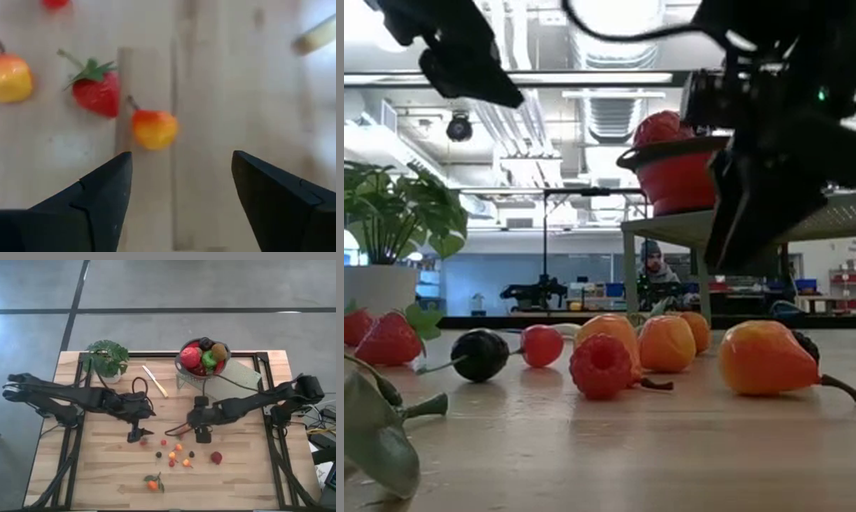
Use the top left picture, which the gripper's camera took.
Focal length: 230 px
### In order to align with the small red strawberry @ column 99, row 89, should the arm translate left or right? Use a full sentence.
Relative to the gripper, the small red strawberry @ column 99, row 89 is on the left.

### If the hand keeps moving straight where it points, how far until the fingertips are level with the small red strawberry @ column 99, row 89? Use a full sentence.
Measured along the approach axis, the fingertips are short of the small red strawberry @ column 99, row 89 by 5cm.

